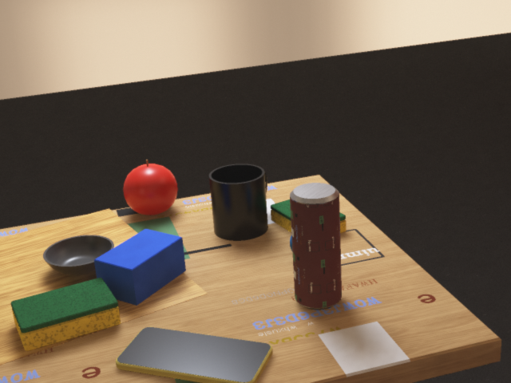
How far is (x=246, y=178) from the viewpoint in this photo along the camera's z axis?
3.547 feet

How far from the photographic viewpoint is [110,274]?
901 millimetres

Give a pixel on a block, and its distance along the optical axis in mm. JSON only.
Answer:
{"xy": [141, 265], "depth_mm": 892}

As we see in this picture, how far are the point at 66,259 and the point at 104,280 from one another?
0.118m

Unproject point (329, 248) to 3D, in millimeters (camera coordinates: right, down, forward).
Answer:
(79, 61, 834)

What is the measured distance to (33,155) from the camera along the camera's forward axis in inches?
160.93

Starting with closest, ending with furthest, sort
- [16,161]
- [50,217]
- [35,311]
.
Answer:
1. [35,311]
2. [50,217]
3. [16,161]

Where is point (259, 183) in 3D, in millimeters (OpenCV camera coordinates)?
(6, -11, 1026)

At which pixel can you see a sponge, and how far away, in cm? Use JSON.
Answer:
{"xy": [65, 313], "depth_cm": 83.3}

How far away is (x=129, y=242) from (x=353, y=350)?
313 mm

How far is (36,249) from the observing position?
41.53 inches

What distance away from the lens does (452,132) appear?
13.090 feet

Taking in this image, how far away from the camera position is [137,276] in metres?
0.889

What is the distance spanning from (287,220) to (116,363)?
0.350m

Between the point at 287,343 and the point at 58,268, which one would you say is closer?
the point at 287,343

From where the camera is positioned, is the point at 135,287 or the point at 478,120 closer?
the point at 135,287

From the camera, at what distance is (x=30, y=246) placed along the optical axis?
1063 mm

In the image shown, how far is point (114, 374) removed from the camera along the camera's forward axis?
775 mm

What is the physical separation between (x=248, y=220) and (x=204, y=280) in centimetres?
12.3
